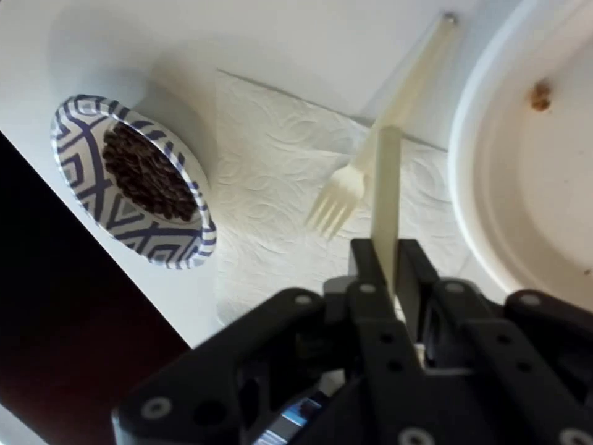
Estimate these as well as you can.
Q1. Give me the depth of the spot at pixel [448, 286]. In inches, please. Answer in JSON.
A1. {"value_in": 5}

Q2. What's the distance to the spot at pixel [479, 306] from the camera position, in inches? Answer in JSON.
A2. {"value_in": 5}

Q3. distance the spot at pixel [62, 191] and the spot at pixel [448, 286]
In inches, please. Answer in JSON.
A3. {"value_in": 17}

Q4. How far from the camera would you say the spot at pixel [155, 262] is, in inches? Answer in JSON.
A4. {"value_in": 15}

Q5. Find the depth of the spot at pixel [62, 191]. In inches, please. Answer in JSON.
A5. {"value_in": 18}

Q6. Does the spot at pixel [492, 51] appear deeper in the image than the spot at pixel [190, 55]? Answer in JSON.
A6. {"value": false}

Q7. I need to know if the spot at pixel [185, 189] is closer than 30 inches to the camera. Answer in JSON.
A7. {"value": true}

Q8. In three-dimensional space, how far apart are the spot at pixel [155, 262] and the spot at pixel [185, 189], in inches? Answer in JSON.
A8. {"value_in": 3}

